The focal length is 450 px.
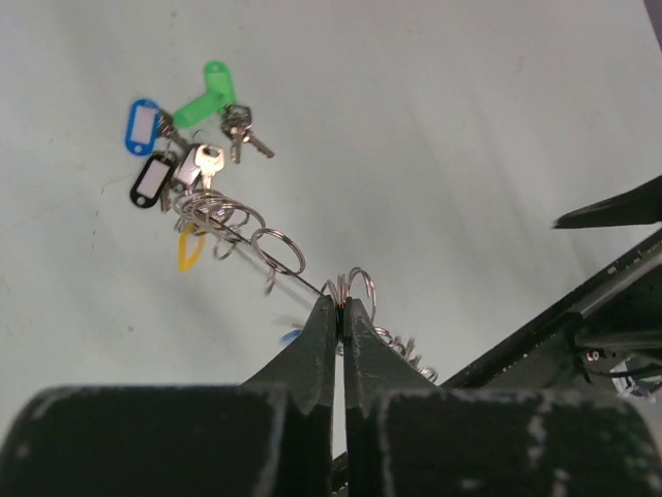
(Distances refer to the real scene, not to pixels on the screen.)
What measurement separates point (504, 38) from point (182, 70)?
14.53 inches

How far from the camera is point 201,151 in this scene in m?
0.389

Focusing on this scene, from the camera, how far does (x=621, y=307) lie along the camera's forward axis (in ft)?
1.773

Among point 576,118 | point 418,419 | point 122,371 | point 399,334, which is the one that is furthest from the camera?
point 576,118

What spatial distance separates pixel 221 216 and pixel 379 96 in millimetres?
203

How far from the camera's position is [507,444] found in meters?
0.032

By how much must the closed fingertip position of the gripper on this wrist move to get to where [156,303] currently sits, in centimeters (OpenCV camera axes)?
(-14.8, 2.7, 22.6)

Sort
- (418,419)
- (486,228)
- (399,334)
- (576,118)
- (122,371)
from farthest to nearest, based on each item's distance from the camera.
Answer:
(576,118)
(486,228)
(399,334)
(122,371)
(418,419)

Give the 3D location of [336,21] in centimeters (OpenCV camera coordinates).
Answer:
(0.6, -22.8, 44.5)

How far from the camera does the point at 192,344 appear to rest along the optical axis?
382 mm

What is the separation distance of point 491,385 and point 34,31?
53.5cm

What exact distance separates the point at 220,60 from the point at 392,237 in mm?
232

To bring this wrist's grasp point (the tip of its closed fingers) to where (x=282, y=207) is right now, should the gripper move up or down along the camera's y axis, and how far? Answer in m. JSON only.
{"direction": "up", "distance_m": 0.057}

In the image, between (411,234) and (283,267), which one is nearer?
(283,267)

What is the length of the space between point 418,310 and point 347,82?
0.242 metres

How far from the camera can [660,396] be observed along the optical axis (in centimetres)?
56.7

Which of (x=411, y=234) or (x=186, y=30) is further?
(x=411, y=234)

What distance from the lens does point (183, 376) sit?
1.241 ft

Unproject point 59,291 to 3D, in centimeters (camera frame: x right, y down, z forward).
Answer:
(-21.1, 3.3, 35.2)

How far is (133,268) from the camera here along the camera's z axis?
37.0 cm

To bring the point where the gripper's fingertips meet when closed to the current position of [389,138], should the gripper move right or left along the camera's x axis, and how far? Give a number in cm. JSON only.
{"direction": "right", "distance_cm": 5.7}

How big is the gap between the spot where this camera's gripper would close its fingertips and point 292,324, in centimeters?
27.0

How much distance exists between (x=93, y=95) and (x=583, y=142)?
548 millimetres

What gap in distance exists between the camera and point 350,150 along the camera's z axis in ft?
1.450

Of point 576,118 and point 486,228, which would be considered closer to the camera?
point 486,228

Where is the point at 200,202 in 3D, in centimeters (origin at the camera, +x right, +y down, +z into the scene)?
(-11.3, -4.0, 39.0)

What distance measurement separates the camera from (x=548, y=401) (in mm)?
34
